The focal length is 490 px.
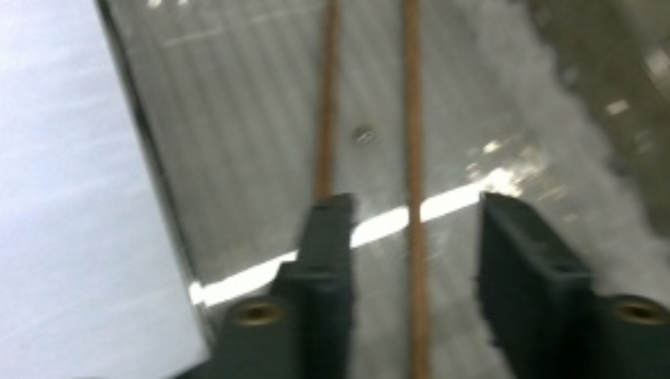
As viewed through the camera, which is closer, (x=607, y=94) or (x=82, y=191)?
(x=82, y=191)

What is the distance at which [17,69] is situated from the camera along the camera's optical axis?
215 millimetres

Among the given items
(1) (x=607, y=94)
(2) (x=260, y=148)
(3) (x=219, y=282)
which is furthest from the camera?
(1) (x=607, y=94)

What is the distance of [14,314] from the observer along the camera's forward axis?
0.18 m

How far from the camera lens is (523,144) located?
0.22 meters

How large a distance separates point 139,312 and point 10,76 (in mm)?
115

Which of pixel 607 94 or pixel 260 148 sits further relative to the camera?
pixel 607 94

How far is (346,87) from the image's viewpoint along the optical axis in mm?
224

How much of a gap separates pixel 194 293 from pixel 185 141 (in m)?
0.06

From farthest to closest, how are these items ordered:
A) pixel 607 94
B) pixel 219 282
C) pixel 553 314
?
pixel 607 94, pixel 219 282, pixel 553 314

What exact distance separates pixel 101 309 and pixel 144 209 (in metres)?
0.04

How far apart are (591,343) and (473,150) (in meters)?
0.15

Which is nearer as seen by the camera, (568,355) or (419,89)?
(568,355)

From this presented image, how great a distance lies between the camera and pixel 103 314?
18.1 cm

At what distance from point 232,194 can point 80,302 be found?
0.07m

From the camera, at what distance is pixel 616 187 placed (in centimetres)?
21.6

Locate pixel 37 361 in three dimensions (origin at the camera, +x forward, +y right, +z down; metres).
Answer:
(0.174, -0.101, 0.059)

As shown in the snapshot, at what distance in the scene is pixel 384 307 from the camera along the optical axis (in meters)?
0.19

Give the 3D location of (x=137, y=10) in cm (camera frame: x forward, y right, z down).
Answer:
(23.1, -8.9, -8.1)

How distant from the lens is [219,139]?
0.21 m

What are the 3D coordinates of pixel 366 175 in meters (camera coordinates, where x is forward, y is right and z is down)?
(0.208, 0.014, -0.006)

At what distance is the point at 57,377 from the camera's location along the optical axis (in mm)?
172
